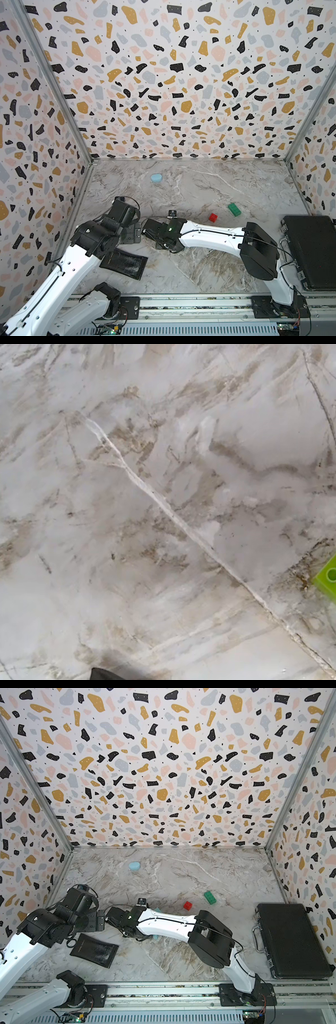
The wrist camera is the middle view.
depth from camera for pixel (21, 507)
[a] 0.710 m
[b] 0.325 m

b

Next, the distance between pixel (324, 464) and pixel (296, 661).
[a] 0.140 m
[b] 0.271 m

a

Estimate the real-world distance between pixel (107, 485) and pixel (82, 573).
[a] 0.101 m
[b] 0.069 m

b

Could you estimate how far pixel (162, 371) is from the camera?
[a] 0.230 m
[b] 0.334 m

b

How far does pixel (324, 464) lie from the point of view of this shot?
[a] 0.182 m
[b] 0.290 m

b

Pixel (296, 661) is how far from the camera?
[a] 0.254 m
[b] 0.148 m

a

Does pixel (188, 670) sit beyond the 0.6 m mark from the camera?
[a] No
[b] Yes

a

